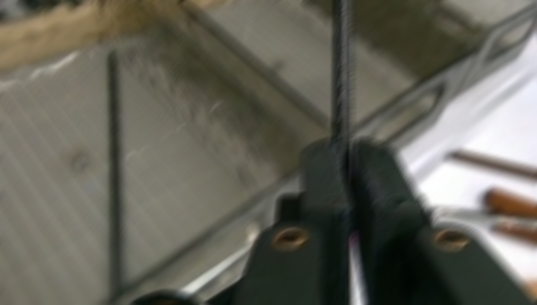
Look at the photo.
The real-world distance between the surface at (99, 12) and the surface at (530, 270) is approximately 14.9 inches.
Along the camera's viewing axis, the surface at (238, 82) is 10.1 inches out.
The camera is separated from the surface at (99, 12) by 13.7 inches.
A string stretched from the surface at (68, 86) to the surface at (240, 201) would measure 6.5 inches.
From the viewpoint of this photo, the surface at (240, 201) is 10.6 inches away.
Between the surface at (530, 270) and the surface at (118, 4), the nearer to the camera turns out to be the surface at (530, 270).
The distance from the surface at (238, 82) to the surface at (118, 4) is 5.0 inches.
